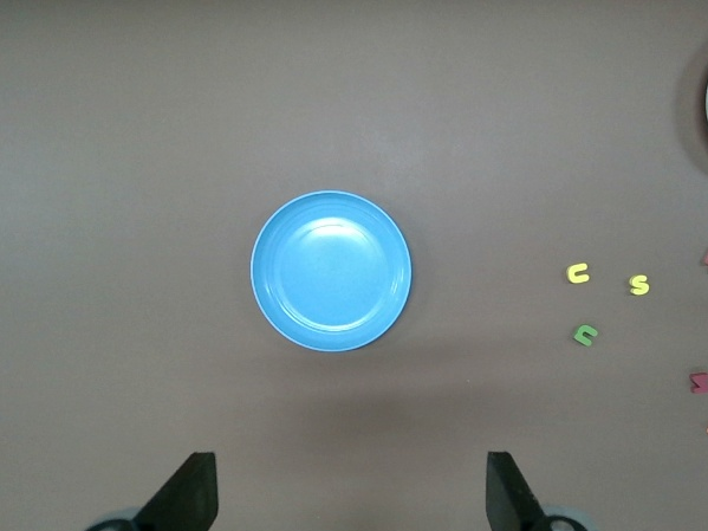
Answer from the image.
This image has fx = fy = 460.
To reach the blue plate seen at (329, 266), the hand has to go left.
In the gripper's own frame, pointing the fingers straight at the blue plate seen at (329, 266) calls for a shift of 6 cm to the left and 5 cm up.
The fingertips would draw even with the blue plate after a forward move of 42 cm.
